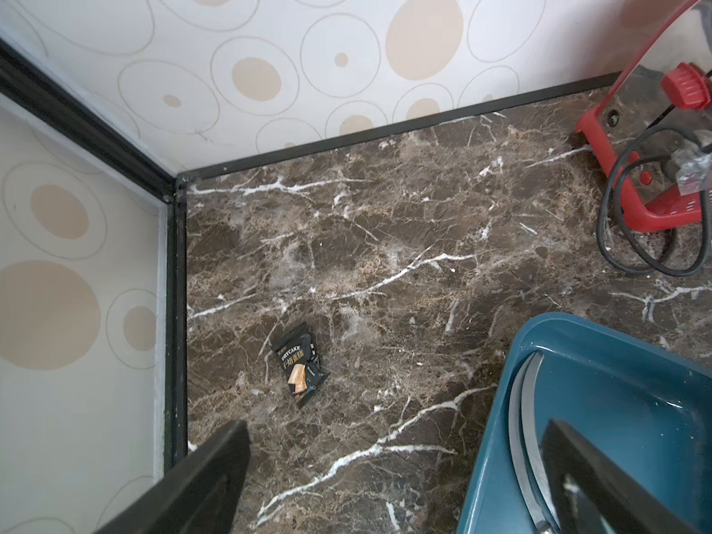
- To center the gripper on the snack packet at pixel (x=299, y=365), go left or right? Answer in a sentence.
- The snack packet at pixel (x=299, y=365) is positioned to the gripper's left.
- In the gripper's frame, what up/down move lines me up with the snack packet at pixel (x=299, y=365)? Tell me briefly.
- It's 0.167 m down in the gripper's frame.
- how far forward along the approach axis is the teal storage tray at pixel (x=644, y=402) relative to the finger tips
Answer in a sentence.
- The along-axis distance from the fingertips to the teal storage tray at pixel (x=644, y=402) works out to 0.173 m.
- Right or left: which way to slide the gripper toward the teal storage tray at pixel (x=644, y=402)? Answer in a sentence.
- In this image, the teal storage tray at pixel (x=644, y=402) sits on the gripper's right.
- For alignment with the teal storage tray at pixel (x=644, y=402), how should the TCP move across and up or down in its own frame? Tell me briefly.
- Shift 0.280 m right and 0.193 m down.
